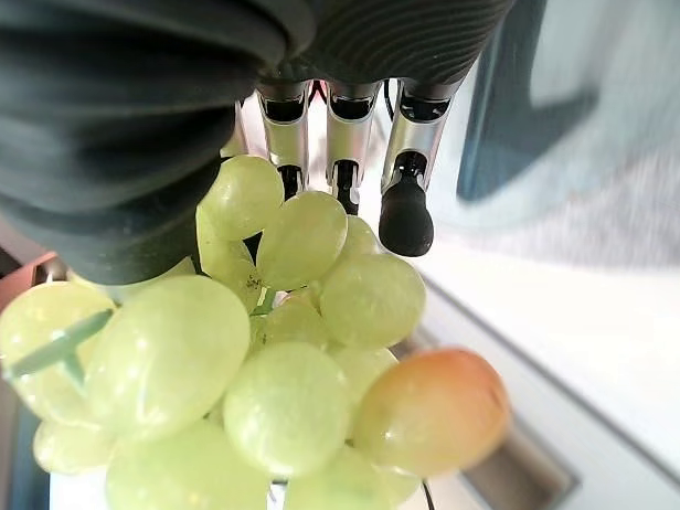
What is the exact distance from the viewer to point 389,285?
9.0cm

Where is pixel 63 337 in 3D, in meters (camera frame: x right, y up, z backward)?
(-0.051, -0.015, -0.061)

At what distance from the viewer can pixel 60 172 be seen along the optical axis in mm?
41

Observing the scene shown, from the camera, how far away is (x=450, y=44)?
0.078 m

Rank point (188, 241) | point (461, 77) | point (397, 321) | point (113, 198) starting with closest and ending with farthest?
1. point (113, 198)
2. point (188, 241)
3. point (397, 321)
4. point (461, 77)

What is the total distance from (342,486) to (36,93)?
8.1 centimetres

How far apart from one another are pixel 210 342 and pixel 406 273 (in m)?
0.056

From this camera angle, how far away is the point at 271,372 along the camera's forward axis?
0.071 meters

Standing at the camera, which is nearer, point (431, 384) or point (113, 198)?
point (113, 198)

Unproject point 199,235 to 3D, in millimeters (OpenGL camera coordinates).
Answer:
(-41, 6, -101)

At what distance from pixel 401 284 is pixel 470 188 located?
1.817ft

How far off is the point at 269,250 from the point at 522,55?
1.619 feet

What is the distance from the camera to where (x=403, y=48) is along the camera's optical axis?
6.9cm

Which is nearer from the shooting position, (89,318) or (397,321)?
(89,318)

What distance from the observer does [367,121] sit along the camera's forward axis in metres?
0.154

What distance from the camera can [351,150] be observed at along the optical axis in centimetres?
15.9

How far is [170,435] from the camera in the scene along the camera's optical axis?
5.9cm

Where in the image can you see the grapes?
(280, 354)
